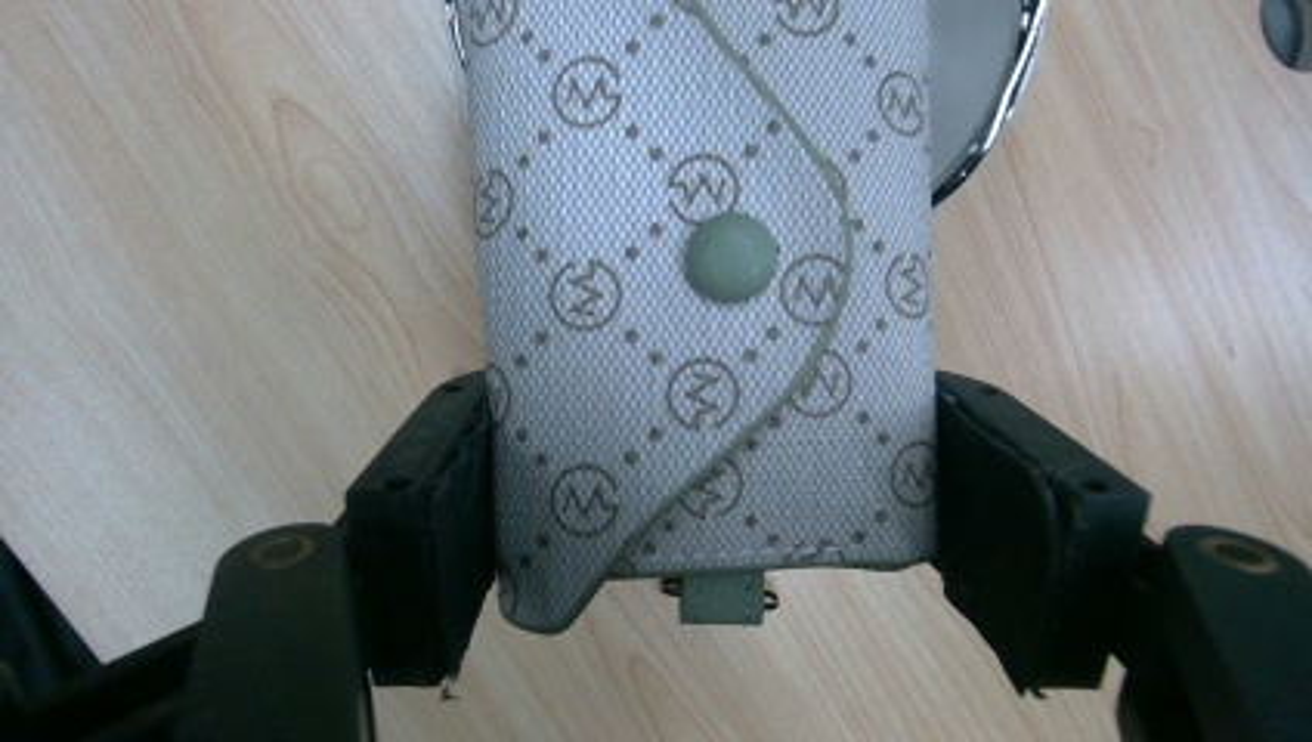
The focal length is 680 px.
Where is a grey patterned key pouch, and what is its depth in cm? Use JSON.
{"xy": [697, 131], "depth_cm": 7.7}
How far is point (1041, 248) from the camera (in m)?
0.263
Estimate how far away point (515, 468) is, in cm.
8.2
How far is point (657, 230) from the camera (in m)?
0.078
